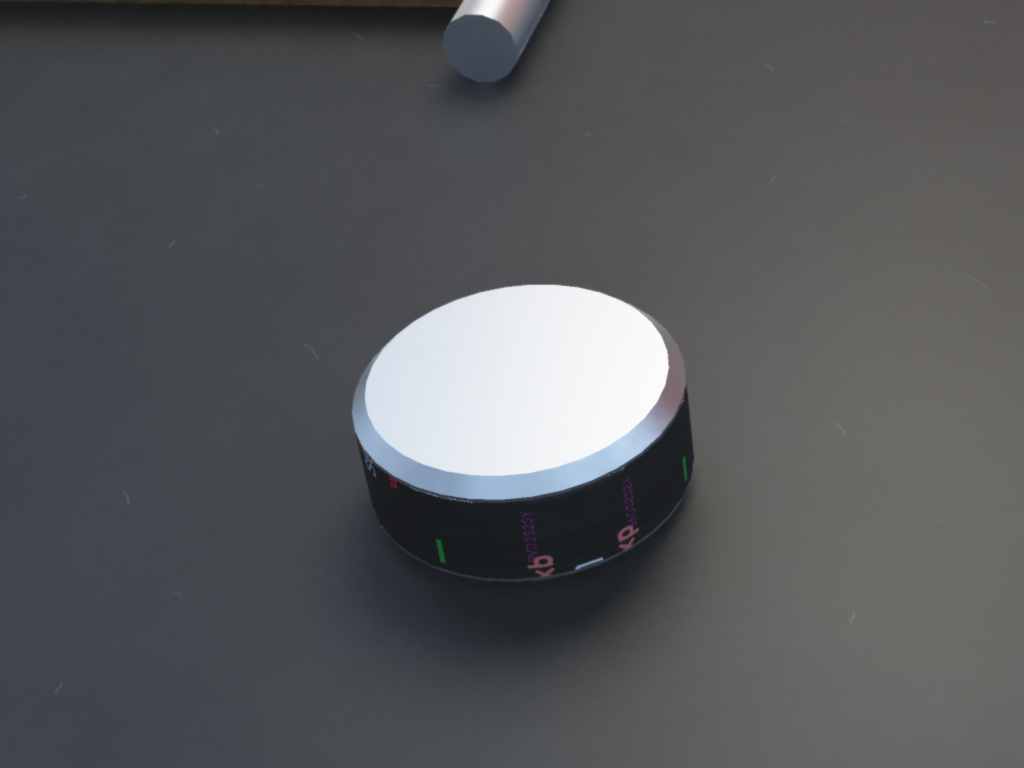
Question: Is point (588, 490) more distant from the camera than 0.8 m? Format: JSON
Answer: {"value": false}

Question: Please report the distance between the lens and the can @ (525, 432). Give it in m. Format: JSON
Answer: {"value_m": 0.476}

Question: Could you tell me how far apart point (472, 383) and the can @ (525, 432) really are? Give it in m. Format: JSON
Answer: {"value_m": 0.025}

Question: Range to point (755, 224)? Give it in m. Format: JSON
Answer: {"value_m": 0.594}

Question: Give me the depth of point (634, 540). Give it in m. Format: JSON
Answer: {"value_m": 0.483}

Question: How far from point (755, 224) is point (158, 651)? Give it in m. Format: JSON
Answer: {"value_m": 0.226}

